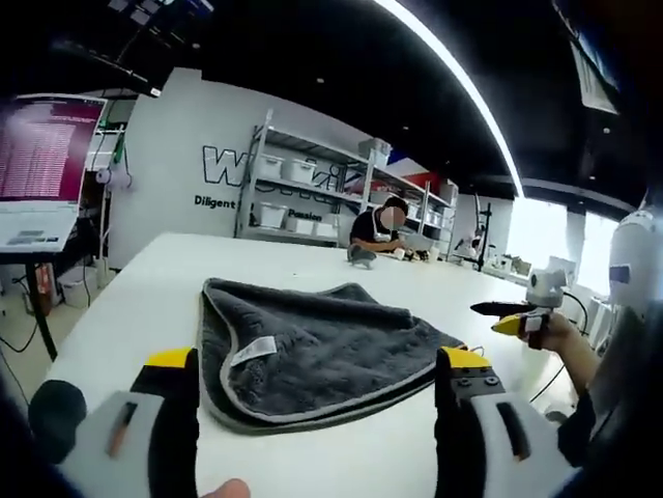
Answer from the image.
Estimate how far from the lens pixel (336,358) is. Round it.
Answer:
24 centimeters.
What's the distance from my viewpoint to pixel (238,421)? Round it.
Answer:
13 centimeters.
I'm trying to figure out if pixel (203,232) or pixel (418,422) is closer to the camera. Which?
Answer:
Pixel (418,422).
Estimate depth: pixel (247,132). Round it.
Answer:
236 centimeters.
